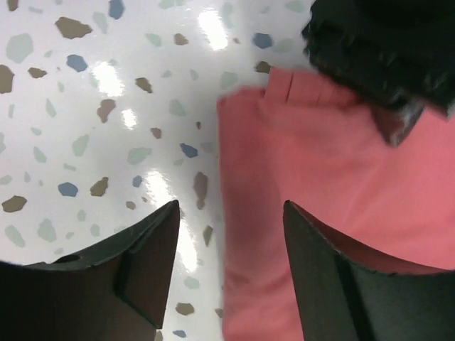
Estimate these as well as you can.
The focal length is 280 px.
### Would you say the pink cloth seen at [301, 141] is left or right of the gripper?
right

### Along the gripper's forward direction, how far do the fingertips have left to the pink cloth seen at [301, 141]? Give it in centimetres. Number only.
6.8

